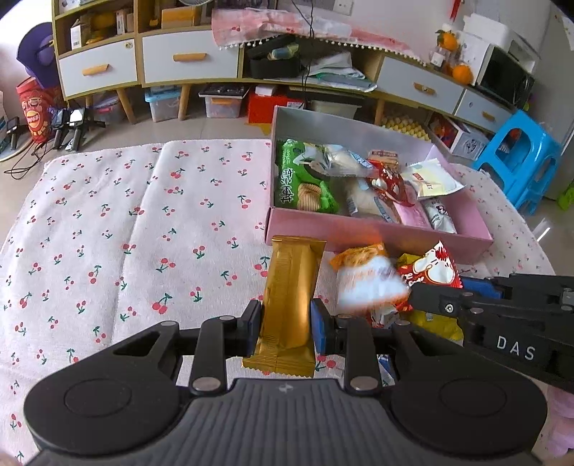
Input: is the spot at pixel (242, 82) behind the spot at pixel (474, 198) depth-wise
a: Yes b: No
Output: a
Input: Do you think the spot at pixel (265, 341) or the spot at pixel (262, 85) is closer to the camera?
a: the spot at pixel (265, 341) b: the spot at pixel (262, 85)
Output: a
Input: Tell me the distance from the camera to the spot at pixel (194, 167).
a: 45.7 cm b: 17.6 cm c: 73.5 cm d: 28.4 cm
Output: d
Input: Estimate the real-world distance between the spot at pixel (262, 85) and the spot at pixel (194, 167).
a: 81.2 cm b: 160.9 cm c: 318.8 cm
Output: a
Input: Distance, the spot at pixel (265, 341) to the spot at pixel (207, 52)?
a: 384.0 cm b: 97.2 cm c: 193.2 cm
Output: b
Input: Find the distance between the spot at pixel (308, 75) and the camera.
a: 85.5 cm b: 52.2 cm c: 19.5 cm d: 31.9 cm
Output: a
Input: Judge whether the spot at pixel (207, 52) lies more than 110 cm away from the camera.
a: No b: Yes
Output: a
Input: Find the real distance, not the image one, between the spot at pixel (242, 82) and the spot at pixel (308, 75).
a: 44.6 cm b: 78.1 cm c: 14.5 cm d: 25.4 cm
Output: d
